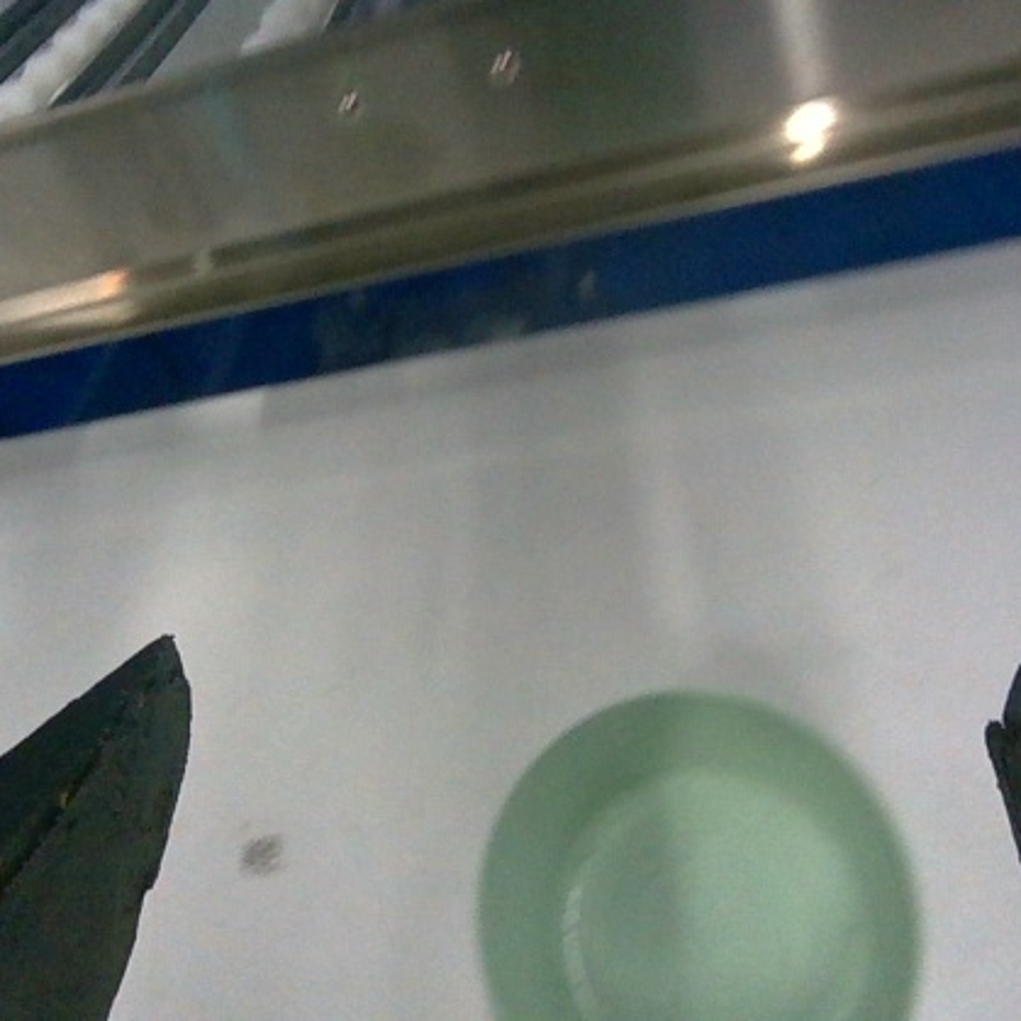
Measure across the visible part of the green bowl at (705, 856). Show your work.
Actual size ≈ 12.4 cm
Edges: (486, 856), (902, 856)
Size in pixels = 902 − 486 = 416 px
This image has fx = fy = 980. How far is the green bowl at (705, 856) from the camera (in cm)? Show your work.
Depth = focal length × actual size ÷ size in pixels = 980 × 12.4 ÷ 416 = 29.2 cm
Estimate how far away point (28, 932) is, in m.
0.072
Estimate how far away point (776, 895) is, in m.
0.300
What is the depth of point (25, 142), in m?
0.359
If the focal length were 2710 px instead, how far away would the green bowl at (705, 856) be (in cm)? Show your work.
Depth = focal length × actual size ÷ size in pixels = 2710 × 12.4 ÷ 416 = 80.8 cm
